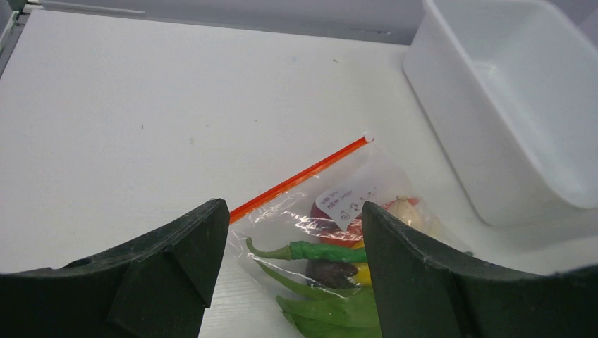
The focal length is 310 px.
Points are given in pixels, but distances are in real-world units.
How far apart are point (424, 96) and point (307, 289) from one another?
416 millimetres

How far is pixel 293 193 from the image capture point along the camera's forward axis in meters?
0.438

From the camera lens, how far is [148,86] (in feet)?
1.581

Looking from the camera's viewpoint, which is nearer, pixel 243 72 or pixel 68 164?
pixel 68 164

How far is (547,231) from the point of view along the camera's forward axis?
50.2 centimetres

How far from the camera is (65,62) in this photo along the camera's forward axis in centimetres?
47.2

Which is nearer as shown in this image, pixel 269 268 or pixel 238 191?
pixel 269 268

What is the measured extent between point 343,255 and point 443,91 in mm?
337

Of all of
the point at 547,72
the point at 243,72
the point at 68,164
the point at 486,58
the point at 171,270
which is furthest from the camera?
the point at 486,58

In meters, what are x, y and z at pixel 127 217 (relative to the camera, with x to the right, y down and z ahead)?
(-0.219, 0.056, 0.378)

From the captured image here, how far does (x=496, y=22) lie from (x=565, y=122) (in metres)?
0.236

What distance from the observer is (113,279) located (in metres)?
0.066

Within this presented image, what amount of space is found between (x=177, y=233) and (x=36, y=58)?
55.4 centimetres

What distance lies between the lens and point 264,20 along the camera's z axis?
2.033ft

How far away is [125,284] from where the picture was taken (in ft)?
0.231

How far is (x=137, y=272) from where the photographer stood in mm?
75

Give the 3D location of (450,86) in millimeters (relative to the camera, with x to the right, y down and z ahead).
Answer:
(237, -139, 490)
